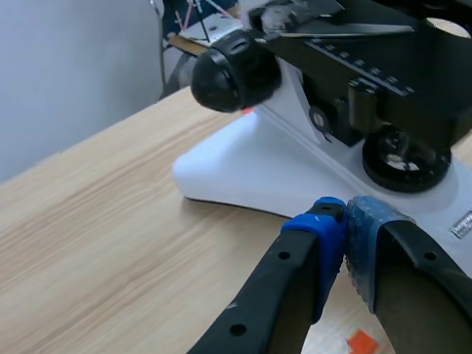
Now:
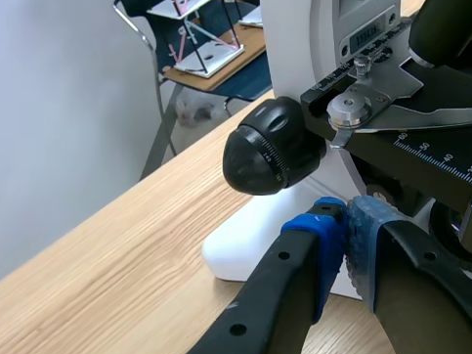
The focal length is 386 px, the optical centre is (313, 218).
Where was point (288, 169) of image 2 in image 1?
[245, 88]
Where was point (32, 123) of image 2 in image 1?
[35, 73]
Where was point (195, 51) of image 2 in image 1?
[201, 21]
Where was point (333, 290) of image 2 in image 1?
[282, 211]
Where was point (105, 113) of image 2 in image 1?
[107, 74]
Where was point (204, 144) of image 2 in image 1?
hidden
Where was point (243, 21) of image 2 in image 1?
out of view
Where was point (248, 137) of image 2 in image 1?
[214, 57]
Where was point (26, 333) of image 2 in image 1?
[11, 232]
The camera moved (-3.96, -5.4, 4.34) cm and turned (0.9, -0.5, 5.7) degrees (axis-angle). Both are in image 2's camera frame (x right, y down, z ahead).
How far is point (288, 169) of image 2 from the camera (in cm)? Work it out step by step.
Same point in image 1: (245, 88)
Lens distortion: small
Corrected for the turn = (245, 88) rotated by (-0.9, 0.5, -5.7) degrees = (237, 102)
Disparity in y = 102 - 169 = -67 px
Pixels from centre = 102 - 218 = -116 px
Depth = (focal length · move down - pixels from centre · move ahead) / disparity = (386 · (-5.4) - (-116) · 4.34) / (-67) = (-2084.4 - (-503.44)) / (-67) = -1580.96 / (-67) = 23.6 cm
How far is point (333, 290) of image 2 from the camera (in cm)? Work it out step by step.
Same point in image 1: (282, 211)
Lens distortion: small
Corrected for the turn = (282, 211) rotated by (-0.9, 0.5, -5.7) degrees = (285, 220)
Disparity in y = 220 - 290 = -70 px
Pixels from centre = 220 - 218 = 2 px
Depth = (focal length · move down - pixels from centre · move ahead) / disparity = (386 · (-5.4) - 2 · 4.34) / (-70) = (-2084.4 - 8.68) / (-70) = -2093.08 / (-70) = 29.9 cm
